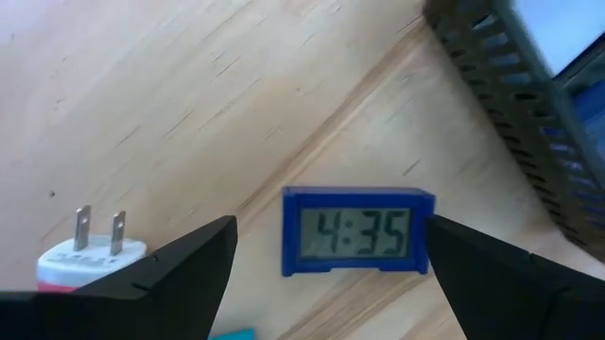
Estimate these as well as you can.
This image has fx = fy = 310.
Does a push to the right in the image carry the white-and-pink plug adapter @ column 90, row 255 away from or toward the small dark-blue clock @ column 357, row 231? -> Toward.
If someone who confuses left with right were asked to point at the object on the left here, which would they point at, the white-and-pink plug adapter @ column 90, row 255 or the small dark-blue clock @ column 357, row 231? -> The small dark-blue clock.
